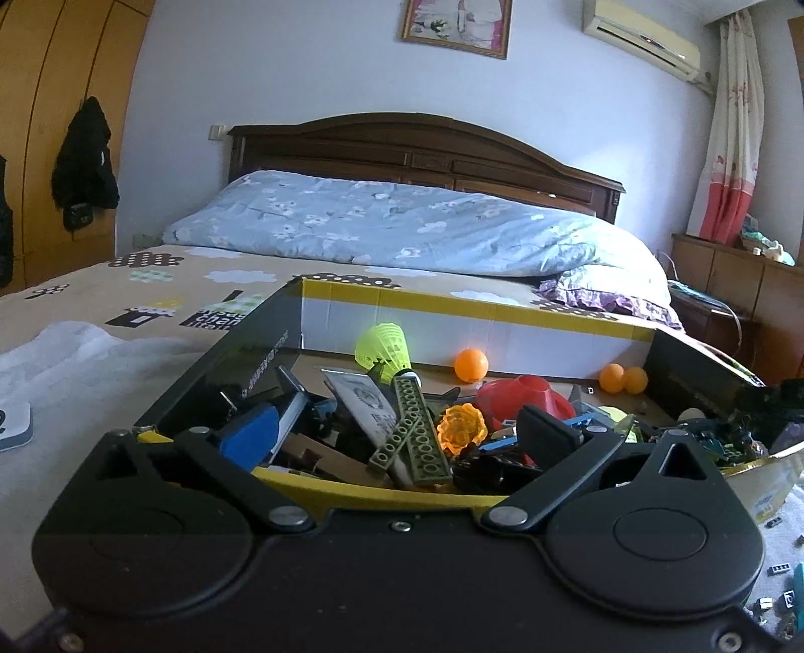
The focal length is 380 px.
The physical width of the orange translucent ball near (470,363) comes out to 40 millimetres.
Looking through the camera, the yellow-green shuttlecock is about 396 millimetres away.
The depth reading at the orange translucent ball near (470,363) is 423 millimetres.
